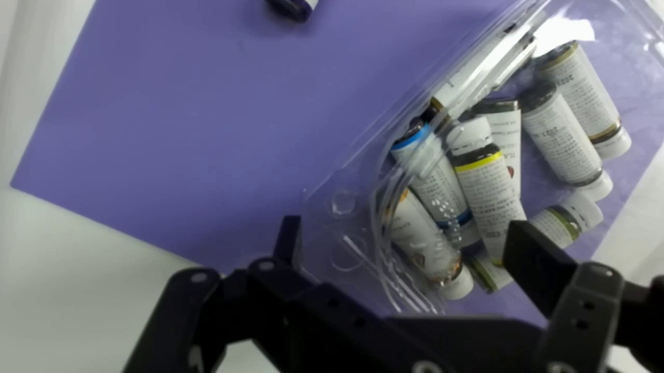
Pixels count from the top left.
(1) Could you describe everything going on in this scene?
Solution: A clear plastic container holding a jumble of small labelled bottles, several with white caps, sits on a purple sheet over a pale surface. Another small dark item lies apart from them at the top edge. Black gripper parts reach in from the bottom of the view.
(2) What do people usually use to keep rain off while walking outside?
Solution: An umbrella or raincoat
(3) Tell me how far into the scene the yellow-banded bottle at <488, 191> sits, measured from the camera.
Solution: 0.188 m.
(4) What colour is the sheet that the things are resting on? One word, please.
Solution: Purple
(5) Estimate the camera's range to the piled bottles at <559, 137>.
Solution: 0.208 m.
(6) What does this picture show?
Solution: It shows a black gripper near a clear plastic container full of small bottles with printed labels.
